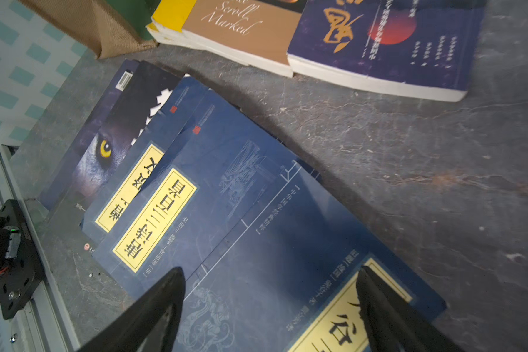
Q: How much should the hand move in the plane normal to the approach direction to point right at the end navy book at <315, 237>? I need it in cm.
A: Shift 3.2 centimetres to the right and 2.1 centimetres down.
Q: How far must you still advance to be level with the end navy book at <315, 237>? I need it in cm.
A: Something like 5.0 centimetres.
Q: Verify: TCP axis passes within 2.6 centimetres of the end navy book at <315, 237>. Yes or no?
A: No
